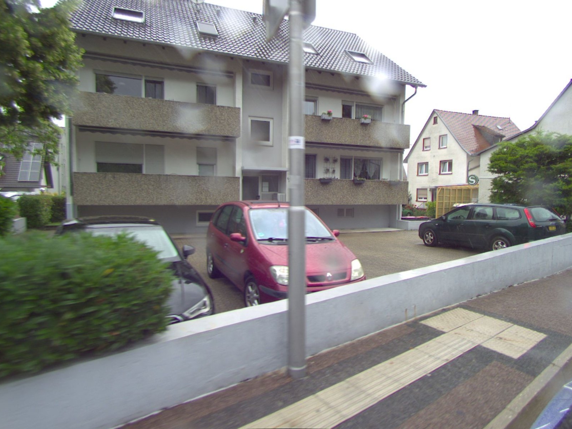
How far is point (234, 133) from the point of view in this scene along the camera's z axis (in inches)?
575

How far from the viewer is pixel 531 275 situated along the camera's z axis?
5.97 m

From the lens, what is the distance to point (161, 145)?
1519 centimetres

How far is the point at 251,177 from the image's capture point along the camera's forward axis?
16.6m

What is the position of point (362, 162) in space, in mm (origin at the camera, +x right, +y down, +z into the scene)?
(4769, -3096, 22081)

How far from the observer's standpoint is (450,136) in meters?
35.2

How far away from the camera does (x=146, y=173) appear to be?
44.3 ft

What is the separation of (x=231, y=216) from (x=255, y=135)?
13787 millimetres

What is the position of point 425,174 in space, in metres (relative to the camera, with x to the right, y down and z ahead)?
(15.59, -4.32, 39.36)

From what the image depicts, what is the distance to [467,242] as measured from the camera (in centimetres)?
1089

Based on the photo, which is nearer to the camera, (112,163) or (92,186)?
(92,186)

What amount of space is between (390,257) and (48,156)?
26.6 meters

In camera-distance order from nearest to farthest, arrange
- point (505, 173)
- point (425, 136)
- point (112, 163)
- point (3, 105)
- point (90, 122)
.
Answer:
point (3, 105) < point (505, 173) < point (90, 122) < point (112, 163) < point (425, 136)

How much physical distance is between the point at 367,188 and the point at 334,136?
295 cm

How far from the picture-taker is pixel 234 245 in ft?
19.1

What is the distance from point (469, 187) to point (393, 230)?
2022 centimetres

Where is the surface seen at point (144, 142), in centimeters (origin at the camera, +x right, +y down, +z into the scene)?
(-593, -289, 1491)

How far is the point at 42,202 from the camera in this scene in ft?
78.9

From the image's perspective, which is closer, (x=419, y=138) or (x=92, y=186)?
(x=92, y=186)

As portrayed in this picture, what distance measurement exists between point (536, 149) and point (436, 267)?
5.64 metres

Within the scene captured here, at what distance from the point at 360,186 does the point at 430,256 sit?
7.48 metres

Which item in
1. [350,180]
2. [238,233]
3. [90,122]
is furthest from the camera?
[350,180]

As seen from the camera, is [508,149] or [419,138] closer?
[508,149]
